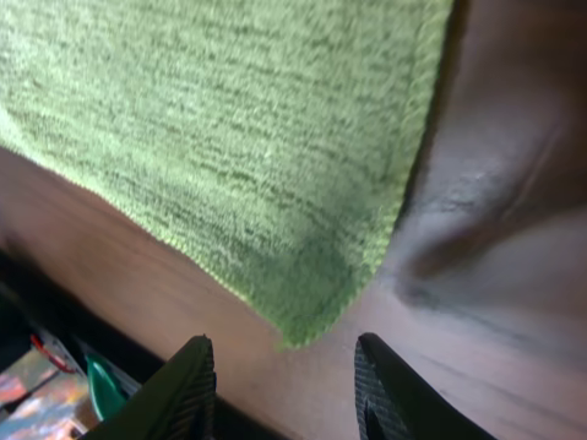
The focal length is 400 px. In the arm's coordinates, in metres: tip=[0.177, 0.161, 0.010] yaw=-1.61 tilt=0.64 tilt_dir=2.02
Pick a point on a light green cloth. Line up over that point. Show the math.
Light green cloth: pixel (227, 110)
Where the gripper would land: (322, 304)
Error right in the picture ≈ -0.033 m
Error up in the picture ≈ 0.046 m
Picture right, in the arm's axes = (cos(yaw), sin(yaw)) = (cos(-1.61), sin(-1.61)) = (-0.039, -0.999)
Picture up, in the arm's axes = (-sin(yaw), cos(yaw)) = (0.999, -0.039)
Move = error right · picture right + error up · picture up = -0.033 · (-0.039, -0.999) + 0.046 · (0.999, -0.039) = (0.047, 0.031) m
New position = tip + move = (0.177, 0.161) + (0.047, 0.031) = (0.224, 0.192) m
Length of the move = √(0.047² + 0.031²) = 0.056 m
Lined up to begin with (within 0.02 m)? 0.056 ≥ 0.02, so no
